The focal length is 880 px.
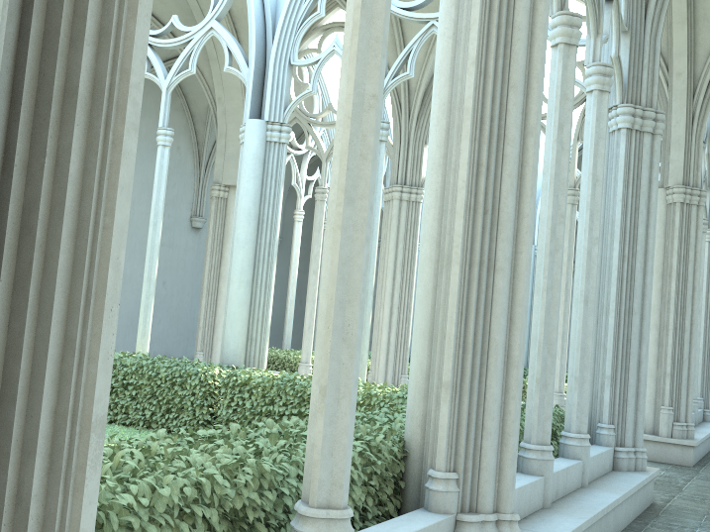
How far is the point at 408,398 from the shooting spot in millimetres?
5187

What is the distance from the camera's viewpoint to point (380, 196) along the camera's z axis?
10634 mm

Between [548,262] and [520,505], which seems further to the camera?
[548,262]

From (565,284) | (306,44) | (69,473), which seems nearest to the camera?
(69,473)

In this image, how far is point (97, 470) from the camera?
191 centimetres

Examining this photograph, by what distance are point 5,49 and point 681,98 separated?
42.4 feet

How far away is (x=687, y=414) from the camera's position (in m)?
13.1

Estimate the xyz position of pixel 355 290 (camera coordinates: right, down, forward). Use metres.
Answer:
(0.00, 0.10, 3.61)

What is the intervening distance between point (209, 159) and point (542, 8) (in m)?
18.8

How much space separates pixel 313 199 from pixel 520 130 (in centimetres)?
2399

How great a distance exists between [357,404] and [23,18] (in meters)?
7.68

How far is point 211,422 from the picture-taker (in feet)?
33.5

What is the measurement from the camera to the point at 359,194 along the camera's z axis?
3640 millimetres

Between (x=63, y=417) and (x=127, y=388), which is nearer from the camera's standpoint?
(x=63, y=417)

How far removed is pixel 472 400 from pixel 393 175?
11015 millimetres

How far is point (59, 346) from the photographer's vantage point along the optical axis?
6.21ft

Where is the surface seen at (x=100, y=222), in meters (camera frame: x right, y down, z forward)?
(-0.56, -0.10, 1.91)

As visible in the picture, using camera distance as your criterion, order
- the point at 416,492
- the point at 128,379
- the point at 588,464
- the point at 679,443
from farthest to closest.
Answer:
the point at 679,443 > the point at 128,379 > the point at 588,464 > the point at 416,492

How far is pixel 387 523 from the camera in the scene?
14.4ft

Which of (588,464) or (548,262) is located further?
(588,464)

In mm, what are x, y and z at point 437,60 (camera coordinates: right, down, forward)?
(496, -1240, 5312)

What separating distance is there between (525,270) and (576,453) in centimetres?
316

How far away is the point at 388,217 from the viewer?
1551 cm
